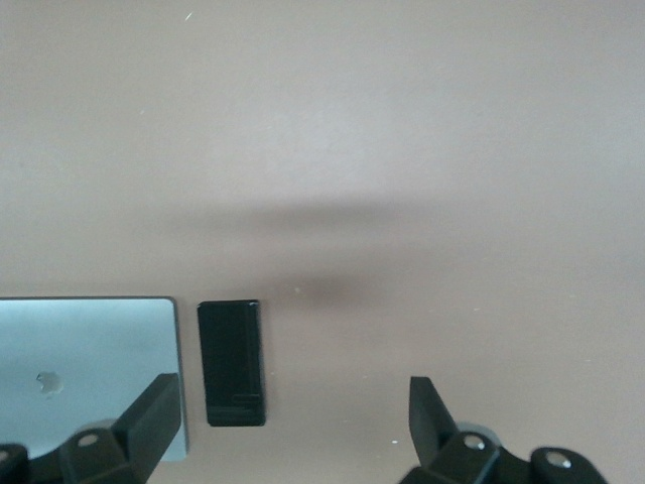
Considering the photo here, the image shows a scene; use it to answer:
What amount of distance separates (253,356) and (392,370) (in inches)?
6.63

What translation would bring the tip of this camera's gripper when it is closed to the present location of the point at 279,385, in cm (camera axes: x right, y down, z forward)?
(-4.5, 11.5, 31.4)

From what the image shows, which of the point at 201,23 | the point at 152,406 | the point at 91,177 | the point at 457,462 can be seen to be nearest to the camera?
the point at 457,462

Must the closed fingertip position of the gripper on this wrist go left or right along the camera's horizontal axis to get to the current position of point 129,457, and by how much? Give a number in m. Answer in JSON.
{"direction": "left", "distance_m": 0.047}

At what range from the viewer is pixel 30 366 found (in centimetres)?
46.5

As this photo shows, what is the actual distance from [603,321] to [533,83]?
0.952 feet

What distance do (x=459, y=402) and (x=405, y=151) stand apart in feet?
1.024

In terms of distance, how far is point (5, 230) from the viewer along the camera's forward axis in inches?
17.53

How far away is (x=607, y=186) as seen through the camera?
0.435 m

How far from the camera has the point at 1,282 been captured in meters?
0.456

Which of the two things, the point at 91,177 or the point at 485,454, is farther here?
the point at 91,177

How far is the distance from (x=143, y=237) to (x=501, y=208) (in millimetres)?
409

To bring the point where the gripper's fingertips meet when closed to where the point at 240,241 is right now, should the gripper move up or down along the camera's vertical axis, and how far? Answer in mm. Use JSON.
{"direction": "up", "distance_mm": 62}

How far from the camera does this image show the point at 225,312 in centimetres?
45.4

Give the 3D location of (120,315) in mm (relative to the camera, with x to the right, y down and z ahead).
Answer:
(-239, 84, 452)

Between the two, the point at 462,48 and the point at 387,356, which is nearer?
the point at 462,48

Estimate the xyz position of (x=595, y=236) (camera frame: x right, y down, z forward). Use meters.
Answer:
(0.311, -0.008, 0.445)

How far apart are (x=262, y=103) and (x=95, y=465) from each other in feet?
1.263

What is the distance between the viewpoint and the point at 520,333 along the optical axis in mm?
465

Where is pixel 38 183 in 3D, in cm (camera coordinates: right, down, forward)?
(-32.3, -6.8, 43.6)

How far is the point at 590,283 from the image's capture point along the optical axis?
0.454m

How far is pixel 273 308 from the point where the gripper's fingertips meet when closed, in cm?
30.1

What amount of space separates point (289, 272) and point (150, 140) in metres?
0.213

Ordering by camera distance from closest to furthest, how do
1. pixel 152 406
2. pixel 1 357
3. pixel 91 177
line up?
pixel 152 406 → pixel 91 177 → pixel 1 357

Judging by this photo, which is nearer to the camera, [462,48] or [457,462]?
[457,462]

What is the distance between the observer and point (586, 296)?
45.7 cm

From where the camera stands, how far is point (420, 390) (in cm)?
13.3
